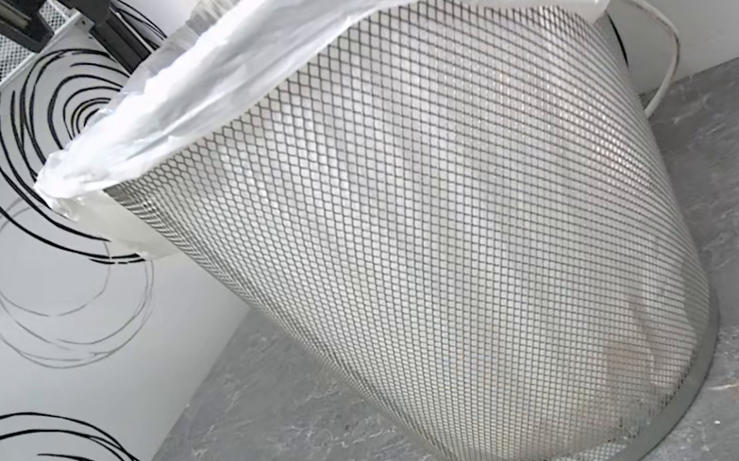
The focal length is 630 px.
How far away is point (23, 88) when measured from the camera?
0.88 metres

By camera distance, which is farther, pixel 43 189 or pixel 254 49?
pixel 43 189

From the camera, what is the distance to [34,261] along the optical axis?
2.758 feet

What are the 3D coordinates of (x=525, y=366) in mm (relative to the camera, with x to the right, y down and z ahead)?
(75, 60, 291)

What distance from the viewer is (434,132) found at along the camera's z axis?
238 millimetres

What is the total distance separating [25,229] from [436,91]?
743 millimetres

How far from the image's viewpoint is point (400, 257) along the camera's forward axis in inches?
10.17

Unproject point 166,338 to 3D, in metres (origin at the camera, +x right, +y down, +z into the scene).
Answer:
(-0.268, 0.144, 0.910)

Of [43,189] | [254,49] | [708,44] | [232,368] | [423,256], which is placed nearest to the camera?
[254,49]

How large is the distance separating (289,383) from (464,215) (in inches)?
18.82

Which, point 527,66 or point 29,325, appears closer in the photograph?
point 527,66

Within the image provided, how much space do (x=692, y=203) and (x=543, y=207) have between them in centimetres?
24.9

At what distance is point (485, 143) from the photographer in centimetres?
24.5

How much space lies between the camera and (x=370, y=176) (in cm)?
24.1

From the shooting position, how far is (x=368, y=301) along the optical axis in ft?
0.90

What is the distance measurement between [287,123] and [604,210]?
142 mm

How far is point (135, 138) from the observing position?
0.23m

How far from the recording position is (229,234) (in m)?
0.27

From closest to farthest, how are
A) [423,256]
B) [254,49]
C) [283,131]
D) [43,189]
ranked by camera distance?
[254,49] < [283,131] < [423,256] < [43,189]

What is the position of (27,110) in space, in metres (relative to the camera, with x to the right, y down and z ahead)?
(-0.397, -0.122, 0.878)

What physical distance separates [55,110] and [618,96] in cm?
78.9

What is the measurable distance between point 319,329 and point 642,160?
169mm

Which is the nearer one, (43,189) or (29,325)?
(43,189)
